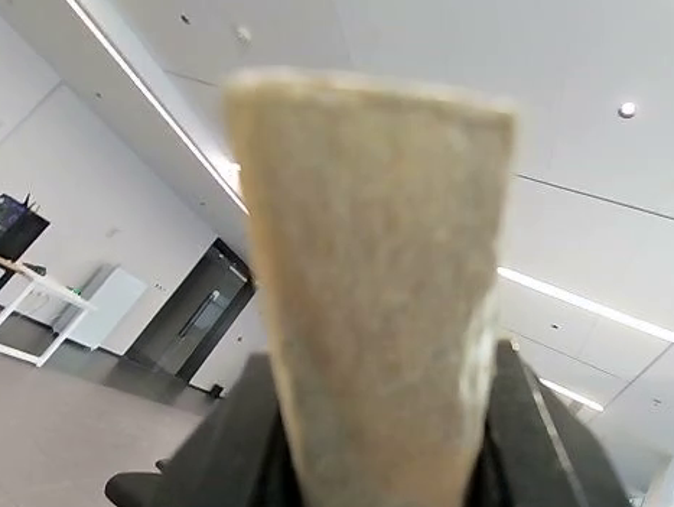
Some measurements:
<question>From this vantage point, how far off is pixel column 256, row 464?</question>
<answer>~0.053 meters.</answer>
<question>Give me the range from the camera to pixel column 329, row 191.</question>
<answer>~0.051 meters.</answer>
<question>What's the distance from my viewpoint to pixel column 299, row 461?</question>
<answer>~0.057 meters.</answer>
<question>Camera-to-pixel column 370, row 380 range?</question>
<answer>~0.054 meters.</answer>
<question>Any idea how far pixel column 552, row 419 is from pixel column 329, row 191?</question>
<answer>~0.043 meters.</answer>
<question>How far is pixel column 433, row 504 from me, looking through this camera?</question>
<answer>~0.057 meters.</answer>
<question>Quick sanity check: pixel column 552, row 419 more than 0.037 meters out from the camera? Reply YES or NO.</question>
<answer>YES.</answer>
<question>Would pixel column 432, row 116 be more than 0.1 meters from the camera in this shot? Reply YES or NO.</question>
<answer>NO.</answer>
